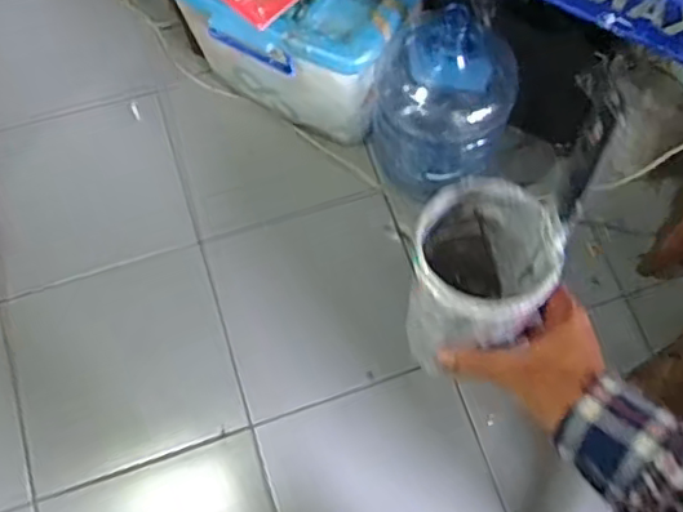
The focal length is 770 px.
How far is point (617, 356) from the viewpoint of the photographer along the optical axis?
1.723 m

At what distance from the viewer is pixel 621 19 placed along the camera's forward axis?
1.041 meters

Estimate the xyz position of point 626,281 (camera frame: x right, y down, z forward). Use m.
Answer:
(0.670, 0.061, 1.739)

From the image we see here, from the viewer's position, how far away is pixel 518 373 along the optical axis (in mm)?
539

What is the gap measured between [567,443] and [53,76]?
200.7cm

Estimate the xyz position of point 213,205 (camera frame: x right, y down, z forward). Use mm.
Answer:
(-295, -122, 1904)

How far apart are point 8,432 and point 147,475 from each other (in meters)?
0.314

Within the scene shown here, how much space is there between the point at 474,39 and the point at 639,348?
79.3 cm

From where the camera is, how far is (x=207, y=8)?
1.487m

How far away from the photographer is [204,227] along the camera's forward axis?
1.889 metres

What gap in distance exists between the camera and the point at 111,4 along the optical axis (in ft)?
6.806

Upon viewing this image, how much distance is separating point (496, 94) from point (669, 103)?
339 millimetres

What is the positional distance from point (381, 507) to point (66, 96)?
140.4 cm

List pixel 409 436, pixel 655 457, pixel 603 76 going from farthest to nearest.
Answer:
1. pixel 409 436
2. pixel 603 76
3. pixel 655 457

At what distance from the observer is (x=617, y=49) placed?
141.3cm

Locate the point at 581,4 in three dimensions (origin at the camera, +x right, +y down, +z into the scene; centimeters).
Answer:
(34.2, -35.5, 105.2)

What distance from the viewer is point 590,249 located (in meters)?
1.652

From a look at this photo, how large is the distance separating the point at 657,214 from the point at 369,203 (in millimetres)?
688

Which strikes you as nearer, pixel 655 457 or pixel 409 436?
pixel 655 457

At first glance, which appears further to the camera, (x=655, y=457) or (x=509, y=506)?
(x=509, y=506)

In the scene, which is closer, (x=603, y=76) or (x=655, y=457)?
(x=655, y=457)

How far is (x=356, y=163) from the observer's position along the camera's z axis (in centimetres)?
182.7

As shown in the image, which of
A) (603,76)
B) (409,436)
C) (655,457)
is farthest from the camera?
(409,436)
